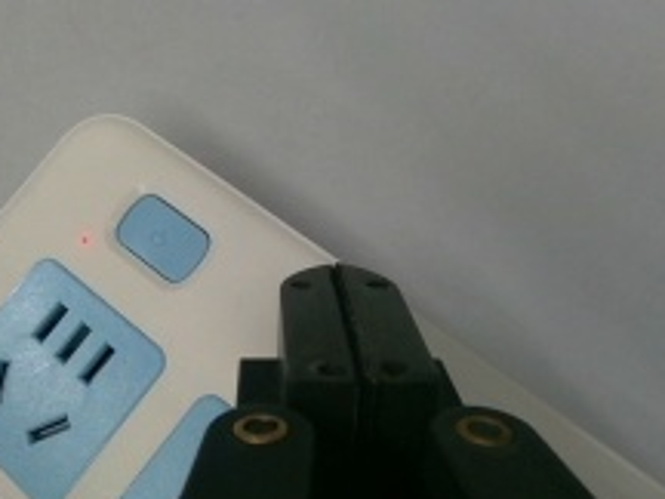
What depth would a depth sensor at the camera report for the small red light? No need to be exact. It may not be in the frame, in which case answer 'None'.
Roughly 123 mm.

